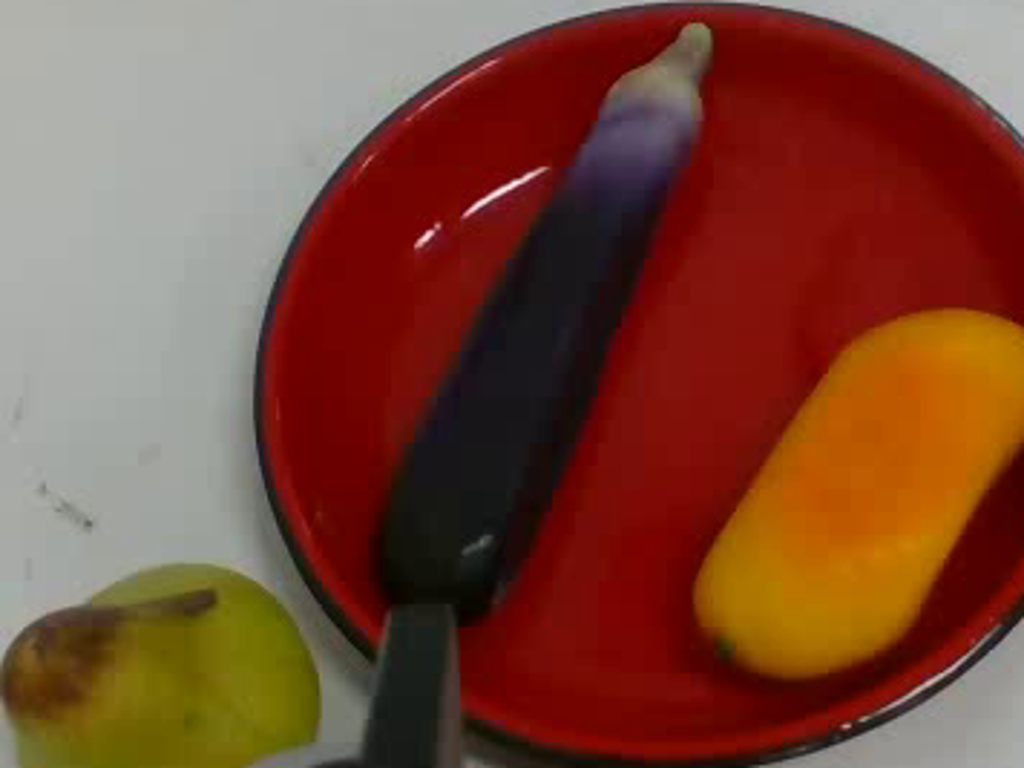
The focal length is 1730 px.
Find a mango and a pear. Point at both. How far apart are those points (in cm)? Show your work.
Mango: pixel (872, 487), depth ≈ 44.2 cm
Pear: pixel (165, 688), depth ≈ 42.1 cm
Gap across the image ≈ 18.1 cm
Depth gap = 44.2 - 42.1 = 2.1 cm
Total distance = √(gap across the image² + depth gap²) = √(18.1² + 2.1²) = 18.2 cm
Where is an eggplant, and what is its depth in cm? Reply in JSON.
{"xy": [536, 346], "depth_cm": 48.4}
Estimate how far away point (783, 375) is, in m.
0.502
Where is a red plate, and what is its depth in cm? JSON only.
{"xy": [326, 297], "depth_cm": 49.5}
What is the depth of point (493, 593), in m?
0.466
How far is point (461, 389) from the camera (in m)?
0.480
